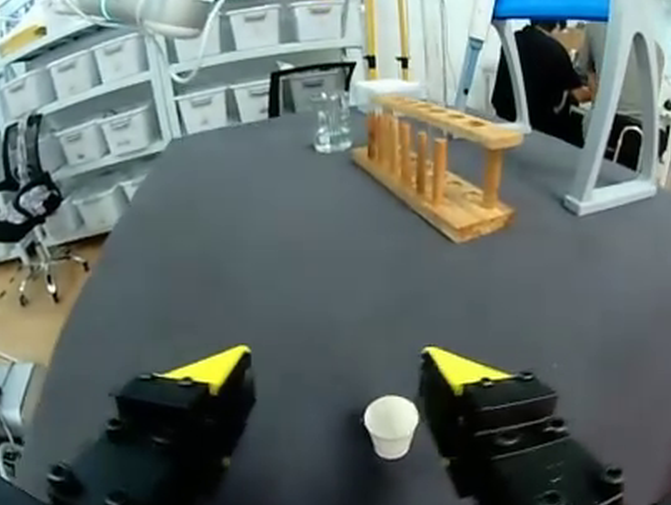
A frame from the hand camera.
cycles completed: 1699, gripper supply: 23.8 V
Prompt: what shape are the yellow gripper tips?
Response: Roughly triangular

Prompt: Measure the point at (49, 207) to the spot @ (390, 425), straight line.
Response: Looks like 6.6 feet.

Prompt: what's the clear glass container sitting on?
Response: It's sitting on the dark grey table.

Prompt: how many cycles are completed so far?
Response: 1699 cycles

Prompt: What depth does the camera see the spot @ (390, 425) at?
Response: Looks like 0.4 feet.

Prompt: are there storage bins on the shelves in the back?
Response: Yes, there are

